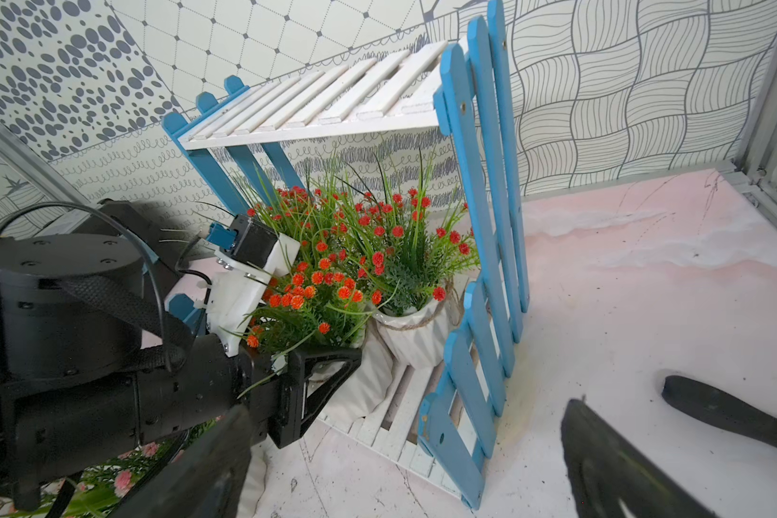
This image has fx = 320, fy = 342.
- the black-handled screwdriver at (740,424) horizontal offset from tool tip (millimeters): 254 right
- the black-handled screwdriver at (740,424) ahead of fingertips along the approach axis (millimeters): 97
